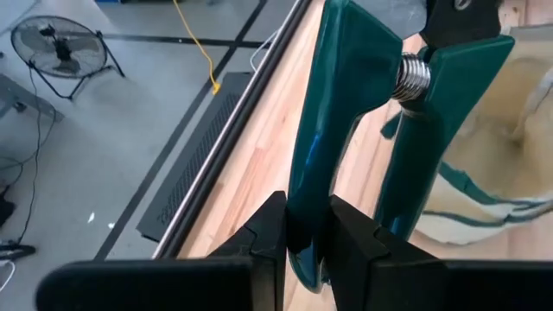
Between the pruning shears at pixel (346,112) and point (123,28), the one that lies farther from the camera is point (123,28).
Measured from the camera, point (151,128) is 189.3 centimeters away.
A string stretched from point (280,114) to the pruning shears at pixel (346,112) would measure 41.9 centimeters.
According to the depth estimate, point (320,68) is 6.8 centimeters from the camera.
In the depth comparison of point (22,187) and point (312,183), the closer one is point (312,183).
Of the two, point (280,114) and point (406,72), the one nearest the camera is point (406,72).
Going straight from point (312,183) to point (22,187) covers 257.6 centimeters.
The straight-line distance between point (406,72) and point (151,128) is 203.9 centimeters.
